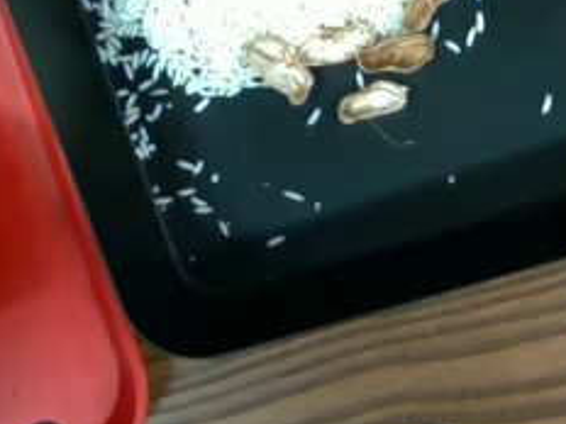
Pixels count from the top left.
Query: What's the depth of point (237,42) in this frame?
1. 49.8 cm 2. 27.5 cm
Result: 2
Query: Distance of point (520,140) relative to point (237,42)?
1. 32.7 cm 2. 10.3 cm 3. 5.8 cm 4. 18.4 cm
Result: 2
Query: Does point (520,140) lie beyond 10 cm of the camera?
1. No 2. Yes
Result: 2
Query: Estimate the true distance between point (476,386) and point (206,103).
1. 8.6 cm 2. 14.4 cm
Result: 2
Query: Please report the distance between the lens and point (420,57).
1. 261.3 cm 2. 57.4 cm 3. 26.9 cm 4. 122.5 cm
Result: 3
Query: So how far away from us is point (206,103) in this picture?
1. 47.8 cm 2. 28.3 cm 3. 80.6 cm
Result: 2
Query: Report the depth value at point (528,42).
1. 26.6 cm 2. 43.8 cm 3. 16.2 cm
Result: 1
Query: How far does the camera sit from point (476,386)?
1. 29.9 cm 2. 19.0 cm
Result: 1
